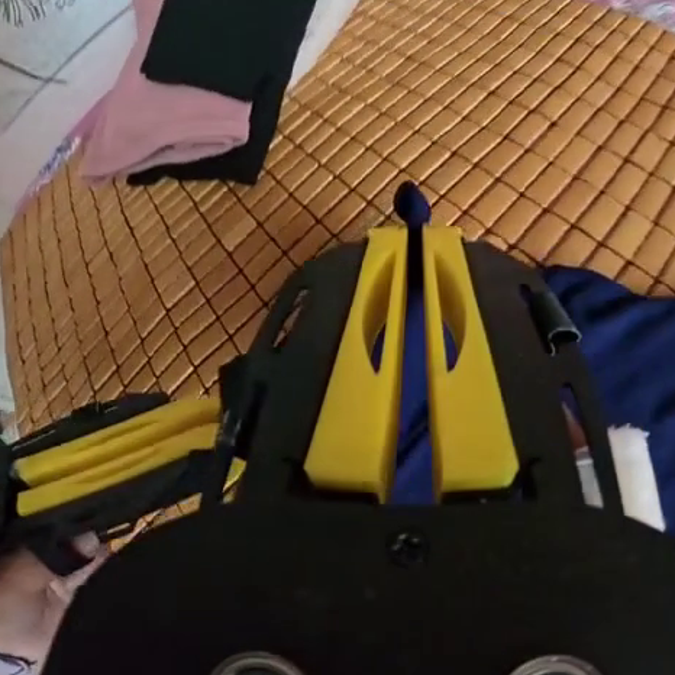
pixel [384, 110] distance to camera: 36.1 cm.
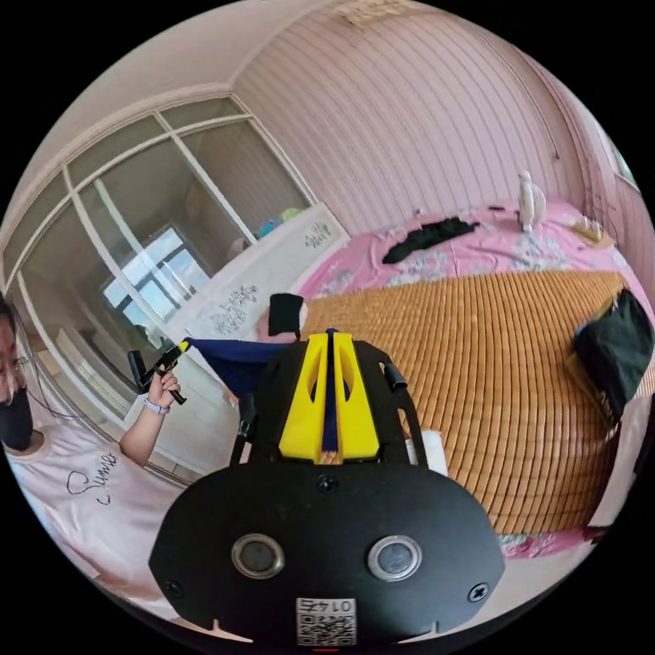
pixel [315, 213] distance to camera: 165.2 cm.
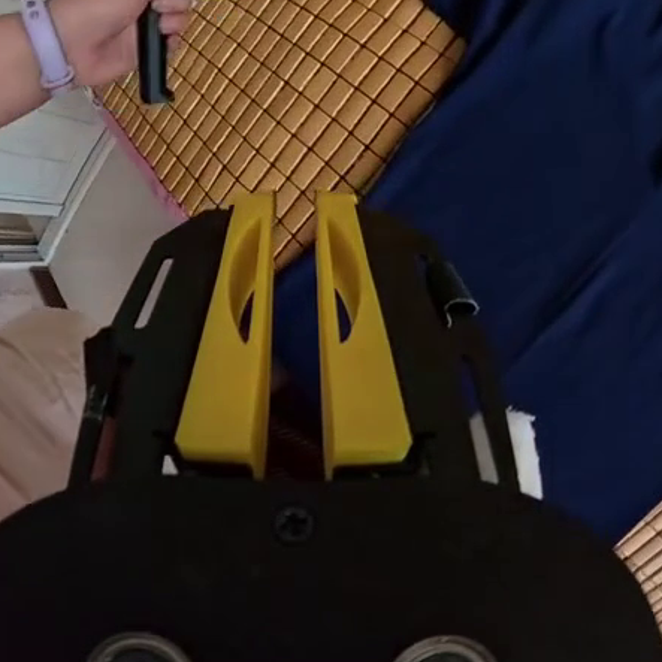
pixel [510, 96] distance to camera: 32.5 cm.
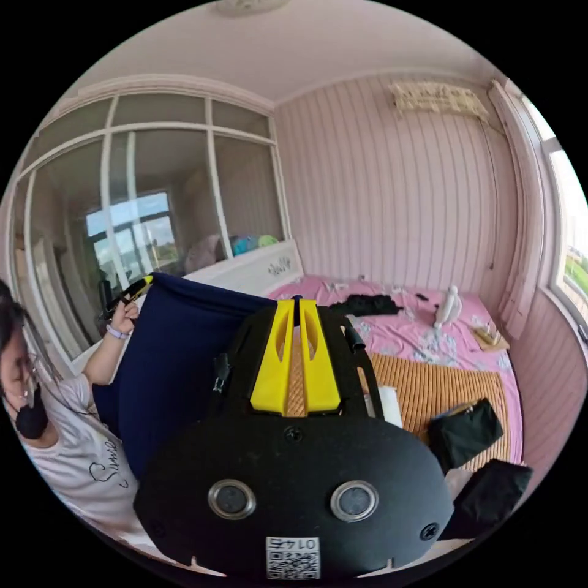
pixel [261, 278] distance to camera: 178.9 cm.
